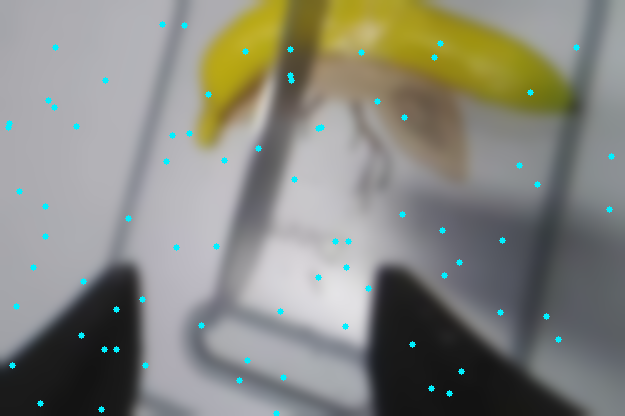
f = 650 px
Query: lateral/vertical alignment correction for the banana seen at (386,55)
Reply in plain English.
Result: Move 2.6 inches right and 0.1 inches up.
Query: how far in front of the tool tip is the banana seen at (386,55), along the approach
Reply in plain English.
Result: About 7.9 inches.
